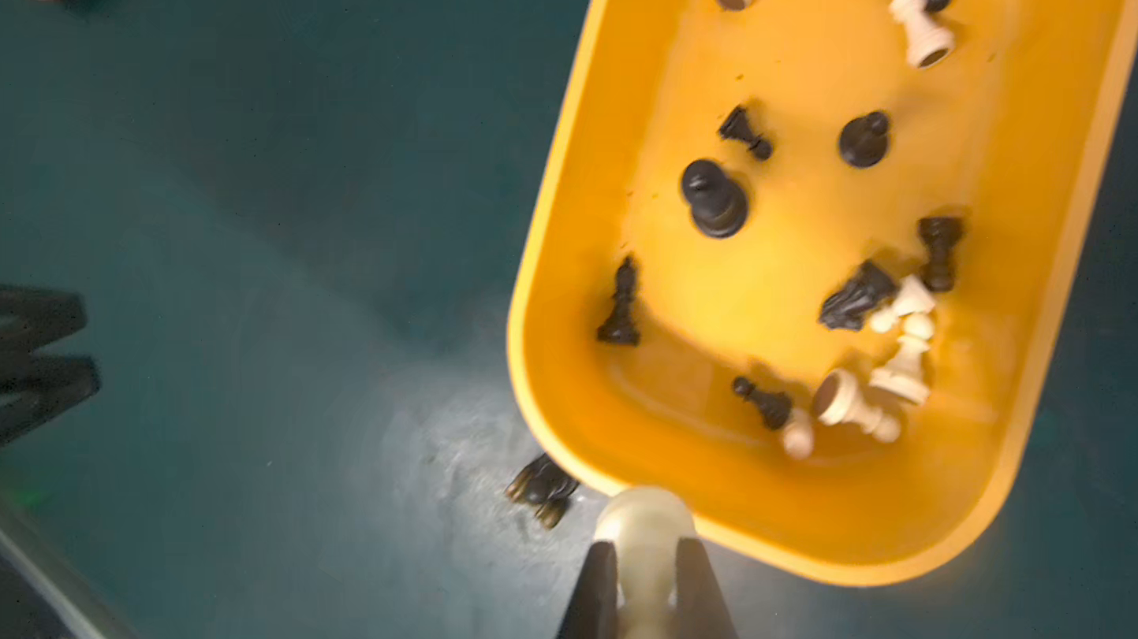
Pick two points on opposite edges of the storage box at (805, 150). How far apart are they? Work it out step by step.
Actual size ≈ 16.5 cm
Edge pixels: (568, 86), (1087, 226)
Apparent size = √((1087 - 568)² + (226 - 86)²) = 538 px
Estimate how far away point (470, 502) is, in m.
0.27
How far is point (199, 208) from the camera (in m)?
0.32
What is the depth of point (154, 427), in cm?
31.3
